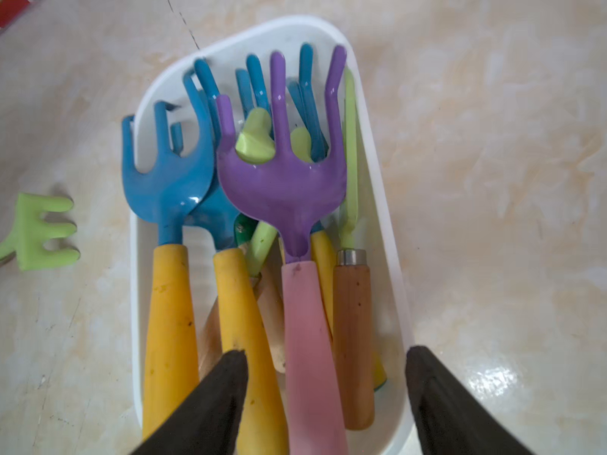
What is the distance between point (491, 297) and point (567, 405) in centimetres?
6.8

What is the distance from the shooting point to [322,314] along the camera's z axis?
4.91 inches

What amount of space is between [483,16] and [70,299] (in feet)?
1.496

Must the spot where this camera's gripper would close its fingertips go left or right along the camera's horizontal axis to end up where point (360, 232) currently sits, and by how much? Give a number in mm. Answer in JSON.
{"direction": "right", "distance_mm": 25}

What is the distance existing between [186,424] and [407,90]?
0.230 meters

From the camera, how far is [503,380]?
152mm

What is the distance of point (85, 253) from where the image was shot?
290mm

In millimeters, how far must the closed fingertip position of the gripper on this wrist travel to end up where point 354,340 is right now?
49

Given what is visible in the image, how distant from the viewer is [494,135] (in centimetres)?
17.3

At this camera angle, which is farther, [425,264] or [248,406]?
[425,264]

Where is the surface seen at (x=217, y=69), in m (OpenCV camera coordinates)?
(-0.063, -0.109, 0.193)

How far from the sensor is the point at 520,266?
0.158m

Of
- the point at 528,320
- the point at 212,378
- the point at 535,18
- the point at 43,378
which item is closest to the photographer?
the point at 212,378

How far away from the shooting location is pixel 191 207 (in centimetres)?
16.5

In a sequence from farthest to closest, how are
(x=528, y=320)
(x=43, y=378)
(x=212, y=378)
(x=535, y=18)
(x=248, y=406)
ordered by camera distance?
(x=43, y=378) → (x=535, y=18) → (x=528, y=320) → (x=248, y=406) → (x=212, y=378)

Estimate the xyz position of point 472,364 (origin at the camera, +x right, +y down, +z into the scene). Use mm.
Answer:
(112, 84, 159)

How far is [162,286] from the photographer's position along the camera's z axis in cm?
14.3

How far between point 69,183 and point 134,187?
0.678 ft

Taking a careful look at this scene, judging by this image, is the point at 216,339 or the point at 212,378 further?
the point at 216,339

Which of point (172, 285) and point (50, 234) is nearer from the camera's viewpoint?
point (172, 285)

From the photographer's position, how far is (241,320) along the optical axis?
5.50 inches

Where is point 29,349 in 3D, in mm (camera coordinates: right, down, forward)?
(-286, 119, 295)

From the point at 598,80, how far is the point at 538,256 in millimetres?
122

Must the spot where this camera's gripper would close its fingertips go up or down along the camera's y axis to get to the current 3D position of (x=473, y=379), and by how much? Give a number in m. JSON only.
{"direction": "down", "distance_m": 0.043}

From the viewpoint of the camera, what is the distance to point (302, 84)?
185 mm

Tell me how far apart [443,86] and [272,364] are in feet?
0.718

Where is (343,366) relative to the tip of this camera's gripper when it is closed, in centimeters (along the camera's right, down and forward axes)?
(1.4, 2.2, 4.4)
